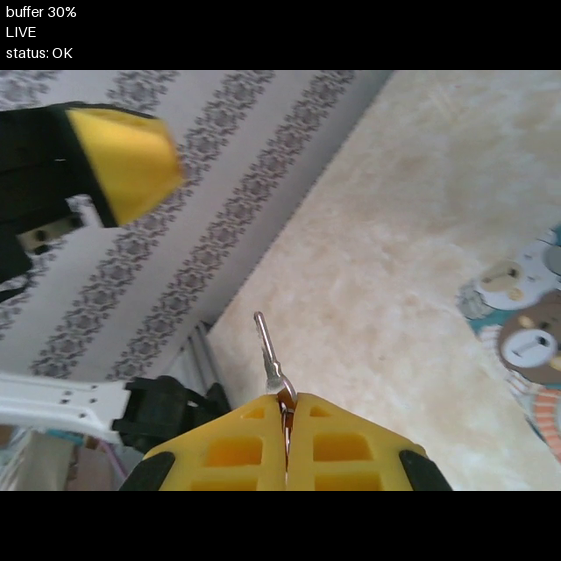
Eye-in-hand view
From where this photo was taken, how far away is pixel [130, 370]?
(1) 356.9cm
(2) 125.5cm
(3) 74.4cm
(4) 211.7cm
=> 3
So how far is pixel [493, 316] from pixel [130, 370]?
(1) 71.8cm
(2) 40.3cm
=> 1
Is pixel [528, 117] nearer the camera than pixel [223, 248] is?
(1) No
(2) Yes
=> 2
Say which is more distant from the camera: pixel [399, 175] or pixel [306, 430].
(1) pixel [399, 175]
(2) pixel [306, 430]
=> 1
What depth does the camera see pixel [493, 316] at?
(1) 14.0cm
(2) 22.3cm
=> 2
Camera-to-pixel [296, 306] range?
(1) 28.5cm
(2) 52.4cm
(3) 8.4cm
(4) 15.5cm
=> 2
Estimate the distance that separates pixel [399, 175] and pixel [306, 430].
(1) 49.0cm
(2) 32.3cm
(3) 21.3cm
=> 1
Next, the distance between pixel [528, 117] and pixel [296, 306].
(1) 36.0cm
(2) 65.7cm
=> 1
